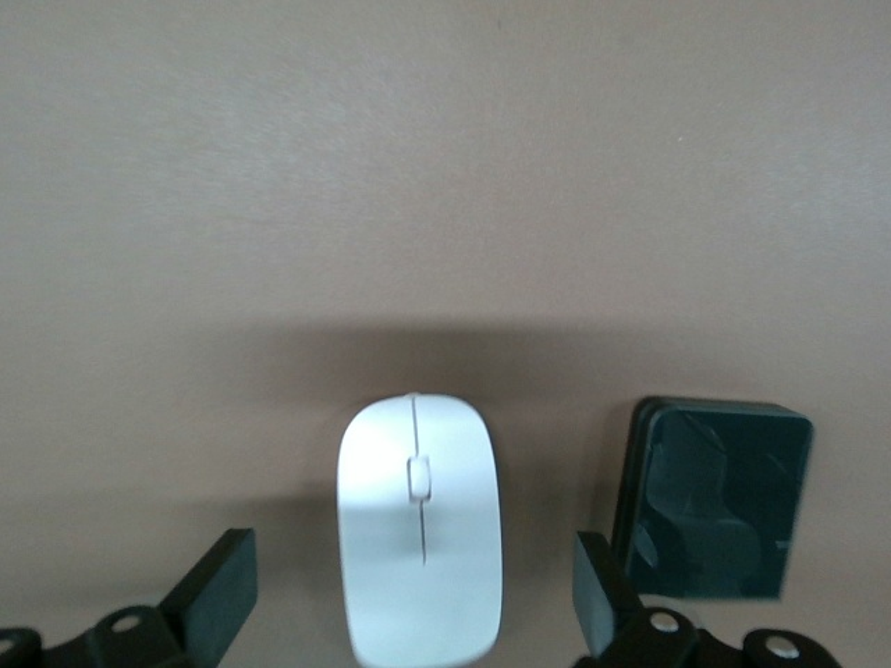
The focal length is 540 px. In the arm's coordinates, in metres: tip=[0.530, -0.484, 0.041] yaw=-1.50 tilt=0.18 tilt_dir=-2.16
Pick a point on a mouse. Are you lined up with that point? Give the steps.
Mouse: at (418, 526)
Spot straight below the gripper: (411, 510)
Gap right in the picture: about 0.002 m
Gap up in the picture: about -0.006 m
Picture right, in the arm's axes = (cos(yaw), sin(yaw)) = (cos(-1.50), sin(-1.50)) = (0.071, -0.997)
Picture up, in the arm's axes = (-sin(yaw), cos(yaw)) = (0.997, 0.071)
Move = gap right * picture right + gap up * picture up = 0.002 * (0.071, -0.997) + (-0.006) * (0.997, 0.071) = (-0.006, -0.002) m
New position = tip + move = (0.530, -0.484) + (-0.006, -0.002) = (0.524, -0.486) m
Length of the move = sqrt((-0.006)^2 + (-0.002)^2) = 0.006 m
Lined up (within 0.02 m)? 0.006 < 0.02, so yes
